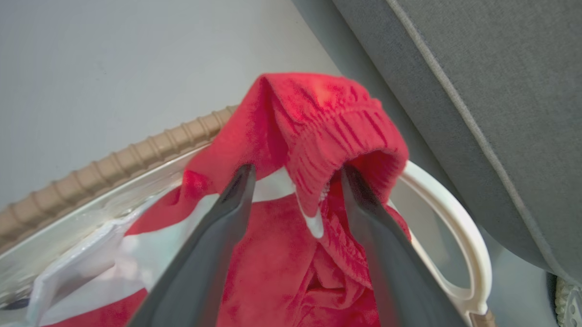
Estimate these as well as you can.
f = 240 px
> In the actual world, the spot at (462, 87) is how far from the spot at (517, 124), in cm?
About 5.6 cm
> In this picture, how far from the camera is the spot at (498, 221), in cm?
About 25.3 cm
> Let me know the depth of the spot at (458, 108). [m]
About 0.224 m
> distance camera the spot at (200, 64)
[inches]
About 11.0 in
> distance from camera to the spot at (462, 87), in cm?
About 21.3 cm
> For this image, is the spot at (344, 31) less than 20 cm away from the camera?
No
